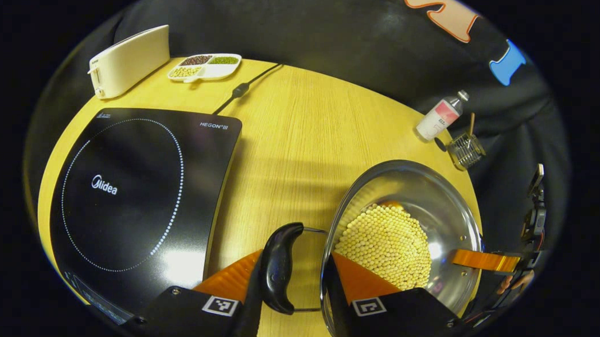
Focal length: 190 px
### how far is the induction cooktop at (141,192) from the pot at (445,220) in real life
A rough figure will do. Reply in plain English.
Measured point to point, the pot at (445,220) and the induction cooktop at (141,192) are 36 cm apart.

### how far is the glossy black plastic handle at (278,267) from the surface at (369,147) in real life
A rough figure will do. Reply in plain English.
Measured point to point, the surface at (369,147) and the glossy black plastic handle at (278,267) are 27 cm apart.

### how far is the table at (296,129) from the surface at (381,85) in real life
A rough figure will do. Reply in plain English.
Measured point to point, the surface at (381,85) and the table at (296,129) are 34 cm apart.

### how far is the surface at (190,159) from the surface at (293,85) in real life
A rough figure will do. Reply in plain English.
Measured point to point, the surface at (293,85) and the surface at (190,159) are 29 cm apart.

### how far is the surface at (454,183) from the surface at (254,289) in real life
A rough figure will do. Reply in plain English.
Measured point to point, the surface at (254,289) and the surface at (454,183) are 50 cm apart.

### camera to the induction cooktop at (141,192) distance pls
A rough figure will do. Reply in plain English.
The induction cooktop at (141,192) lies at roughly 12 cm from the camera.

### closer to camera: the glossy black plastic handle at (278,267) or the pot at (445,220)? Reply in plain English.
Of the glossy black plastic handle at (278,267) and the pot at (445,220), the camera is closer to the glossy black plastic handle.

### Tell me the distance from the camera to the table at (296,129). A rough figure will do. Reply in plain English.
The table at (296,129) lies at roughly 28 cm from the camera.

